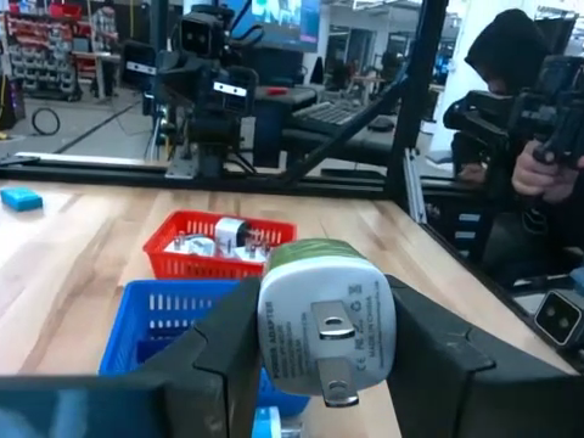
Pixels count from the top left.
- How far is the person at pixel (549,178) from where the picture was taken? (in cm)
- Around 67.3 centimeters.
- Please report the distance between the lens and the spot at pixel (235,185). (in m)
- Around 0.731 meters.
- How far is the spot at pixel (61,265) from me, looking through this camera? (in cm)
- Around 44.2 centimeters.
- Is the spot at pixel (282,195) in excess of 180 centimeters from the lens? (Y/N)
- N.
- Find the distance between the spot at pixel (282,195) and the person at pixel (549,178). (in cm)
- Around 46.2 centimeters.
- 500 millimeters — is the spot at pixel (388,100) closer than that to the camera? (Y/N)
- N.
